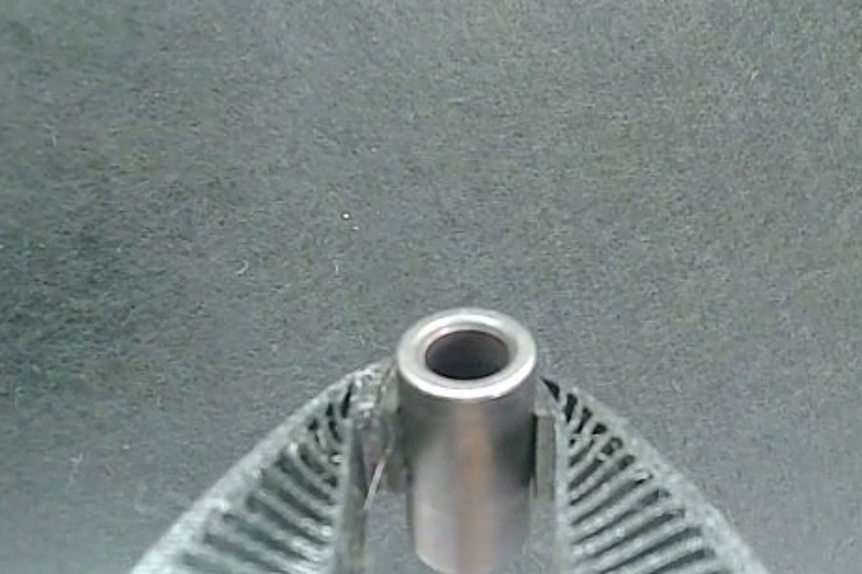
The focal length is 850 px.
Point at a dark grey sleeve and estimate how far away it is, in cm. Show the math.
Position in the image: (465, 450)
Edge pixels: (396, 443), (536, 443)
Apparent size = 536 - 396 = 140 px
Physical size ≈ 2.0 cm
Distance = focal length * physical size / apparent size = 850 * 2.0 / 140 = 12.1 cm
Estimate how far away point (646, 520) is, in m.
0.10
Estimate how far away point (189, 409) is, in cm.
21.2
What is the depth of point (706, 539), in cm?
9.3
